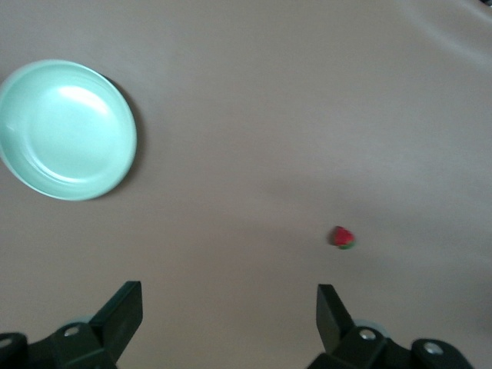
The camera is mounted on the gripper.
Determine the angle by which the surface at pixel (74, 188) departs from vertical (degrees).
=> 64
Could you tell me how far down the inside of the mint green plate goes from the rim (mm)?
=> 19
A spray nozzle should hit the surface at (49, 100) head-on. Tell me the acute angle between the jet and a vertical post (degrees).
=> 6
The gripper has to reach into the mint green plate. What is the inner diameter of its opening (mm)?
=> 189
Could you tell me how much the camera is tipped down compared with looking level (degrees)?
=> 80
